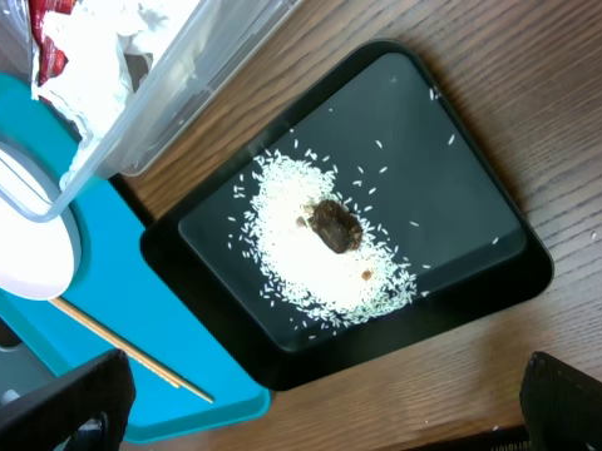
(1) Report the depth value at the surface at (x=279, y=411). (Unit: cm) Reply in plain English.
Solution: The distance between the camera and the surface at (x=279, y=411) comes out to 45.2 centimeters.
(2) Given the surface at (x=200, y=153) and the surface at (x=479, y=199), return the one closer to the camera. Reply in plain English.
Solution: Between the surface at (x=200, y=153) and the surface at (x=479, y=199), the one closer to the camera is the surface at (x=479, y=199).
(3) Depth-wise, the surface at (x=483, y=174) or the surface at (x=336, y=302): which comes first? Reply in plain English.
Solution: Of the surface at (x=483, y=174) and the surface at (x=336, y=302), the lower depth value goes to the surface at (x=483, y=174).
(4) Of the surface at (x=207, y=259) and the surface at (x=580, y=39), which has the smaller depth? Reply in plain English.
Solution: For the surface at (x=207, y=259) versus the surface at (x=580, y=39), closer to the camera is the surface at (x=580, y=39).
